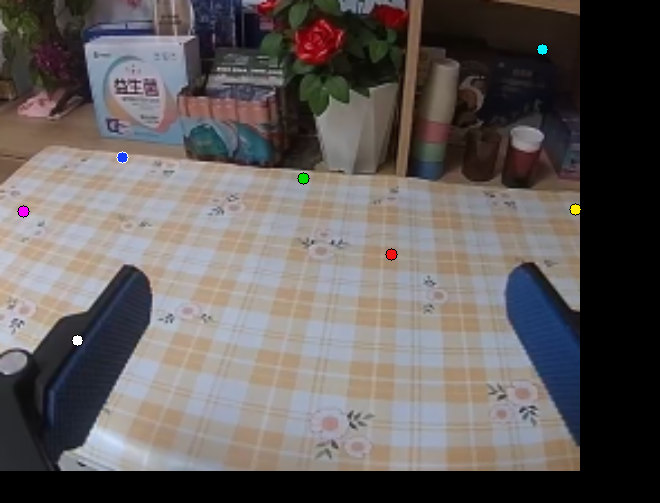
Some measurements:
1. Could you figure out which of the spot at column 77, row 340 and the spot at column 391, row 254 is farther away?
the spot at column 391, row 254
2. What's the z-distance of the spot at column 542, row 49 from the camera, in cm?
84.9 centimetres
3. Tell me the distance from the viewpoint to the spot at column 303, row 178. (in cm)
79.3 centimetres
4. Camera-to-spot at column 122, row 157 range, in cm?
86.8 centimetres
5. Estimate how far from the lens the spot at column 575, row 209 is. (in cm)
68.5 centimetres
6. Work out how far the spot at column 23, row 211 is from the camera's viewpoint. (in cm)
71.5 centimetres
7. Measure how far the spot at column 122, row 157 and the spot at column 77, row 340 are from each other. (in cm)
85.6 centimetres
